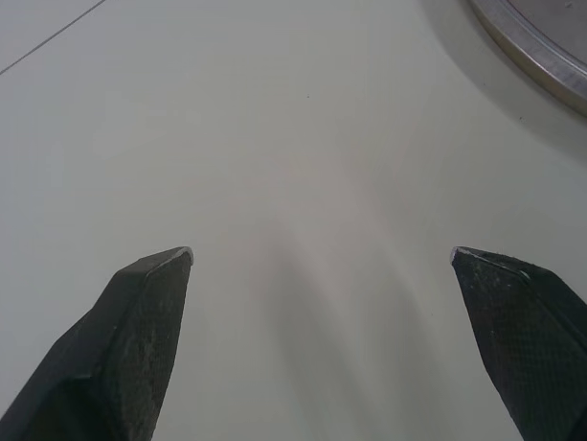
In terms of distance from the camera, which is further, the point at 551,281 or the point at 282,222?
the point at 282,222

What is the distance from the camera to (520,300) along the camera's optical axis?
0.072 metres

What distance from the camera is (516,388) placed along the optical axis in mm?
73

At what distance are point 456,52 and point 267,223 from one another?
0.104 m

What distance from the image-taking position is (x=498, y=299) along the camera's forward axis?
80 mm

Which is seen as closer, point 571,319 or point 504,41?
point 571,319

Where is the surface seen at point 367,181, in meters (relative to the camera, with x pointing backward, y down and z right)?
(-0.145, -0.015, 0.028)

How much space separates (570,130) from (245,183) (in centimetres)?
12.1

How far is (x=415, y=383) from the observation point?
11.9 cm

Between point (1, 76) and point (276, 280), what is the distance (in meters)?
0.211

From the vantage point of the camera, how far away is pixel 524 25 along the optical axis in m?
0.137

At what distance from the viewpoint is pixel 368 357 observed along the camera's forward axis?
12.6 centimetres

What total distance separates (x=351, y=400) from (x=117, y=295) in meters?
0.089

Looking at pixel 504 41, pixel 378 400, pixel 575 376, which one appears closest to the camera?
pixel 575 376

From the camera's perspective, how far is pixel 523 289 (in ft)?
0.233

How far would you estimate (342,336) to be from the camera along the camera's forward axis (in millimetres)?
131

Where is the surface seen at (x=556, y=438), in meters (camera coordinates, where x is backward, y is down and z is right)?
(-0.063, 0.037, 0.045)

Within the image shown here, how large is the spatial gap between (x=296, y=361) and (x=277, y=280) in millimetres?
30

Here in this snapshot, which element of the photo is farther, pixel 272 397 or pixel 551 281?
pixel 272 397

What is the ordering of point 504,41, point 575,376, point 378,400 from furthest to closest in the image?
1. point 504,41
2. point 378,400
3. point 575,376

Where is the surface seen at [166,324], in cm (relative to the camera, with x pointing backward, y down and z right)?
(-7.9, 2.2, -2.7)

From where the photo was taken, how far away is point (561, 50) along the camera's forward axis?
133 mm

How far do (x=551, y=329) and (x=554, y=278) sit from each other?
12mm
